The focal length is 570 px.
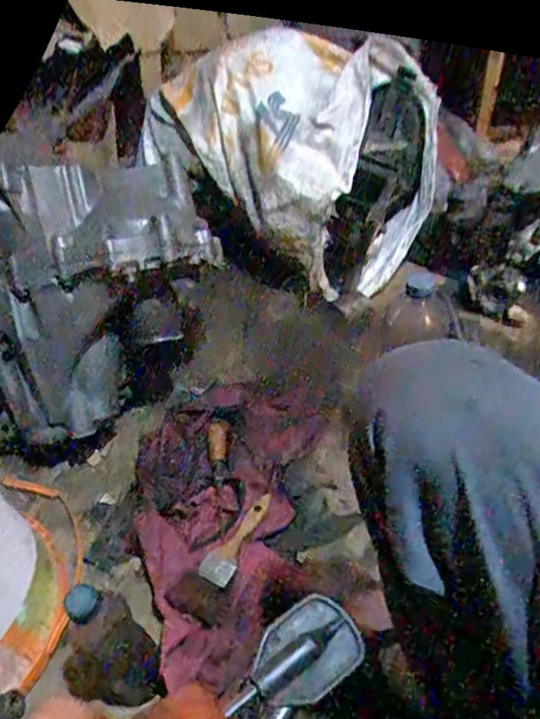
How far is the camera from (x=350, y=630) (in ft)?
1.11

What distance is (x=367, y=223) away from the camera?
1077 millimetres

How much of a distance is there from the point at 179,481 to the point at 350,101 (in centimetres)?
70.9

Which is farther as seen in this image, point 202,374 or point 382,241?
point 382,241

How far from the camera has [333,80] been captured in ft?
3.34

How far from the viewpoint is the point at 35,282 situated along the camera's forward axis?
2.523 feet

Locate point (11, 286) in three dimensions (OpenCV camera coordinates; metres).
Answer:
(-0.350, -0.099, 0.773)

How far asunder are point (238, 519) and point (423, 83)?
769 mm

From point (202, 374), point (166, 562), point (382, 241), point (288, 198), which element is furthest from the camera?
point (382, 241)

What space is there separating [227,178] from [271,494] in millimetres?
578

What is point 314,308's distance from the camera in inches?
39.93

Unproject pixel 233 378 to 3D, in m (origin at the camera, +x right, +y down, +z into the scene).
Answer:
(-0.057, 0.029, 0.891)

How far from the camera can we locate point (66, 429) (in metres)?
0.88

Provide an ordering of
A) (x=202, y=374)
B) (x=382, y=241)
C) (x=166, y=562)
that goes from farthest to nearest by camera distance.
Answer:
1. (x=382, y=241)
2. (x=202, y=374)
3. (x=166, y=562)

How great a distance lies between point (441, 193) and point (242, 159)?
37.3 centimetres

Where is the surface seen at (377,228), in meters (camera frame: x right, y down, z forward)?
(0.205, -0.249, 1.085)

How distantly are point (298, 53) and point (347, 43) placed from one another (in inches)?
4.07

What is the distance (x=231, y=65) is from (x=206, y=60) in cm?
5.8

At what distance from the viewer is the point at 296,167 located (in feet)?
3.21

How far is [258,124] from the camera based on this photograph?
3.338 ft

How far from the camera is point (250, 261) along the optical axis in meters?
1.10

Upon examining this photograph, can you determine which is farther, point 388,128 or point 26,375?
point 388,128

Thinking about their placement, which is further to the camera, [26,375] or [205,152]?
[205,152]
